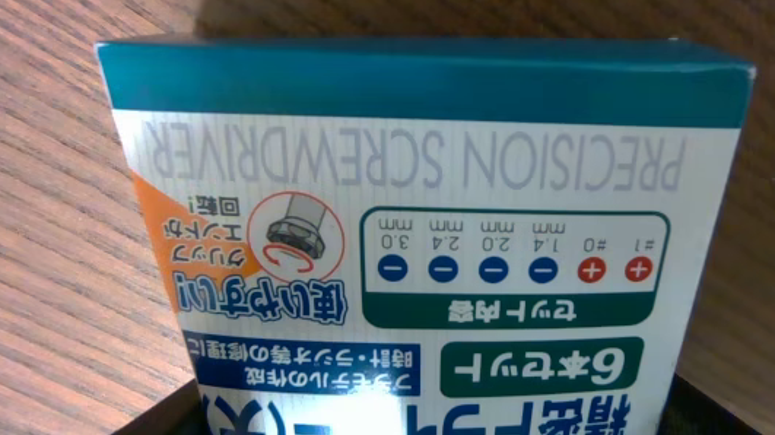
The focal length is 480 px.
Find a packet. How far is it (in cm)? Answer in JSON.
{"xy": [431, 202], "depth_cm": 5.6}
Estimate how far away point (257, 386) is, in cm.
6.6
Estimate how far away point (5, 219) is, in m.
0.09
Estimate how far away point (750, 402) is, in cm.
9.8
